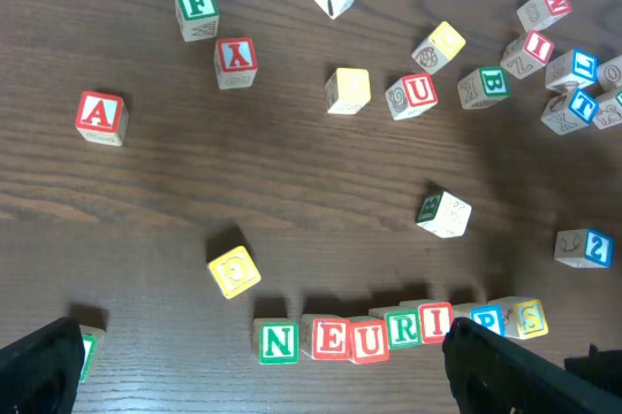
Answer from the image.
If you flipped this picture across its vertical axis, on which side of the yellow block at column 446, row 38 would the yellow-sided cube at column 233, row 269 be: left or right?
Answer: right
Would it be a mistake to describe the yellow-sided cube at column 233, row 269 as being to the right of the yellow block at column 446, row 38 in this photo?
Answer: yes
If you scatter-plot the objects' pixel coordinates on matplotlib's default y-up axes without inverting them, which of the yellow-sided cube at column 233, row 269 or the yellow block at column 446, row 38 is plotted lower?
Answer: the yellow block
